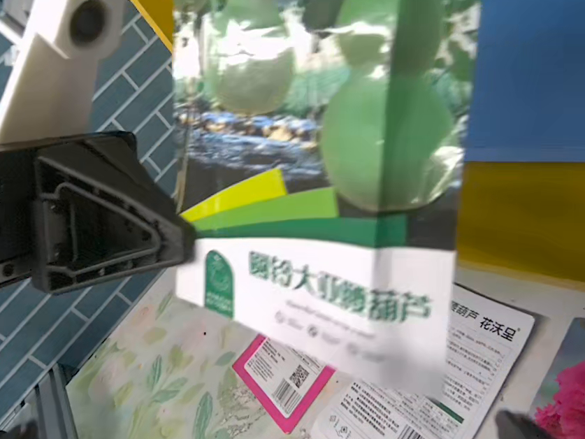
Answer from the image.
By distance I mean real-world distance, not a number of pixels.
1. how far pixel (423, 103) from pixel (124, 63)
690 mm
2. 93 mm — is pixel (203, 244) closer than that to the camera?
nope
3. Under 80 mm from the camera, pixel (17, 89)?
nope
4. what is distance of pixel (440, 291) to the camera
155 mm
